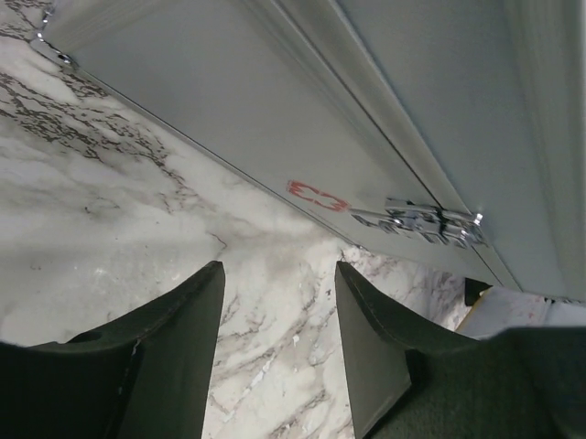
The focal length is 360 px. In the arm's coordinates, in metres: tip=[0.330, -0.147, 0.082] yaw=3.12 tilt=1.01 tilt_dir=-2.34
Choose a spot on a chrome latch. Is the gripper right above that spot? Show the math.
Chrome latch: pixel (432, 224)
Spot straight below the gripper: (191, 241)
Error right in the image ≈ 0.033 m
Error up in the image ≈ 0.022 m
Image right, in the arm's axes = (cos(yaw), sin(yaw)) = (cos(3.12), sin(3.12)) = (-1.000, 0.022)
Image up, in the arm's axes = (-sin(yaw), cos(yaw)) = (-0.022, -1.000)
Move = error right × image right + error up × image up = 0.033 × (-1.000, 0.022) + 0.022 × (-0.022, -1.000) = (-0.033, -0.021) m
Target = tip + move = (0.330, -0.147) + (-0.033, -0.021) = (0.297, -0.168) m
Length of the move = √((-0.033)² + (-0.021)²) = 0.039 m
Lined up (within 0.02 m)? 0.039 ≥ 0.02, so no
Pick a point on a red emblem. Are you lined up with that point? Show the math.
Red emblem: pixel (299, 189)
Spot straight below the gripper: (191, 241)
Error right in the image ≈ 0.036 m
Error up in the image ≈ 0.029 m
Image right, in the arm's axes = (cos(yaw), sin(yaw)) = (cos(3.12), sin(3.12)) = (-1.000, 0.022)
Image up, in the arm's axes = (-sin(yaw), cos(yaw)) = (-0.022, -1.000)
Move = error right × image right + error up × image up = 0.036 × (-1.000, 0.022) + 0.029 × (-0.022, -1.000) = (-0.037, -0.028) m
Target = tip + move = (0.330, -0.147) + (-0.037, -0.028) = (0.293, -0.175) m
Length of the move = √((-0.037)² + (-0.028)²) = 0.046 m
Lined up (within 0.02 m)? 0.046 ≥ 0.02, so no
